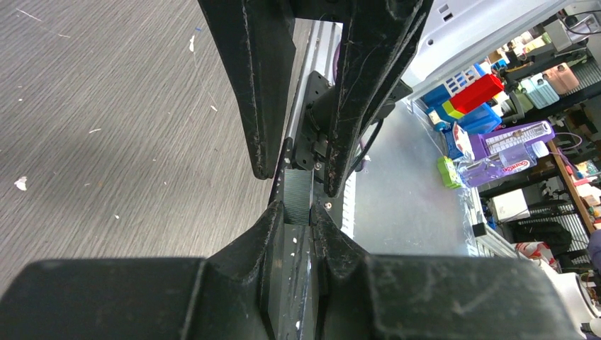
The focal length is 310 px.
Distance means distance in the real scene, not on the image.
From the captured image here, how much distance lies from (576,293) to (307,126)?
71.7cm

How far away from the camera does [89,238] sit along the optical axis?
22.2cm

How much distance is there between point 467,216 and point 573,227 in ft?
10.166

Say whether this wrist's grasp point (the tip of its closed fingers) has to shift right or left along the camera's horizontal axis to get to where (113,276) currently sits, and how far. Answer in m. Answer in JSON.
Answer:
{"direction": "left", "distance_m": 0.017}

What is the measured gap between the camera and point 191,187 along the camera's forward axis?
29.1 cm

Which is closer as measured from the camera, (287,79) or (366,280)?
(366,280)

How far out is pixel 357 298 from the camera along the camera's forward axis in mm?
39

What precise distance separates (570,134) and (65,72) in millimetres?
3955

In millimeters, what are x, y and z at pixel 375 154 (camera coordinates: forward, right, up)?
(541, 132, 31)

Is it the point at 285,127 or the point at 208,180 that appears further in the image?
the point at 285,127

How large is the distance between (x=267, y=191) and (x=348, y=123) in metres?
0.252

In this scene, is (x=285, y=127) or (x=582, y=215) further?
(x=582, y=215)

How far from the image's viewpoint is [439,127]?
765 mm

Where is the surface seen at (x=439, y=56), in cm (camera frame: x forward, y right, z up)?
(32.0, 14.7, 12.2)

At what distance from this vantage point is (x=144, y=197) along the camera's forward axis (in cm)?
25.9

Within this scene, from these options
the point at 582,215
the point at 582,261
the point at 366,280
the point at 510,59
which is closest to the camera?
the point at 366,280

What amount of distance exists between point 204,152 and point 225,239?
9.2 cm

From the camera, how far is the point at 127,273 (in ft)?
0.106

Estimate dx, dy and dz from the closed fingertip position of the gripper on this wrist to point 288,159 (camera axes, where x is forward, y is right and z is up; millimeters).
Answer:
(241, -13, 34)

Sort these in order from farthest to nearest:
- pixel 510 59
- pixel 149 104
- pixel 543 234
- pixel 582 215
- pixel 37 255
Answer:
pixel 543 234
pixel 582 215
pixel 510 59
pixel 149 104
pixel 37 255

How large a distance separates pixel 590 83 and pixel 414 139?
4.183m

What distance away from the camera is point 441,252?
1.828ft

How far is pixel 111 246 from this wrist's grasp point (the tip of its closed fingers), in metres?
0.166

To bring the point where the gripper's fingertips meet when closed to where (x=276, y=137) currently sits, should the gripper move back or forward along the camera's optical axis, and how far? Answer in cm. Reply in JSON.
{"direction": "back", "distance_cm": 1.8}

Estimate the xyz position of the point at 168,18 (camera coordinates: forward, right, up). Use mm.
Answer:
(357, -155, 181)

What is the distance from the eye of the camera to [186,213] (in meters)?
0.277

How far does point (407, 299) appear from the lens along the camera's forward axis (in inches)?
1.21
